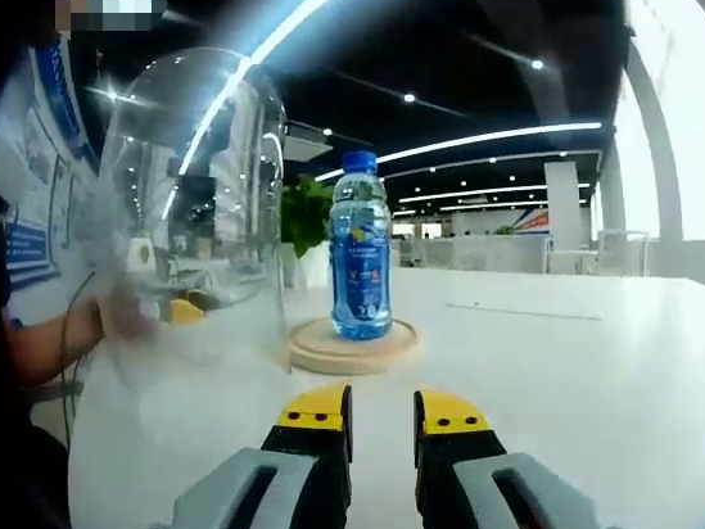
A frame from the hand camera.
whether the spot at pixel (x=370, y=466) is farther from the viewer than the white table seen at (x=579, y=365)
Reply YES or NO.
NO.

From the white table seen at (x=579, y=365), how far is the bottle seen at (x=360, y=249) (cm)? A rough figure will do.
Just about 26 centimeters.

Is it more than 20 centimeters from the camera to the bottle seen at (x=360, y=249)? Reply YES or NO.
YES.

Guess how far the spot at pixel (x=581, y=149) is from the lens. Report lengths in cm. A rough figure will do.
Roughly 295 centimeters from the viewpoint.

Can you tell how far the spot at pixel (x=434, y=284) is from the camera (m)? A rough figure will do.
Estimated at 0.76 meters.

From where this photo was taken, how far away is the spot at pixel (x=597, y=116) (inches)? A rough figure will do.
Depth: 86 inches.

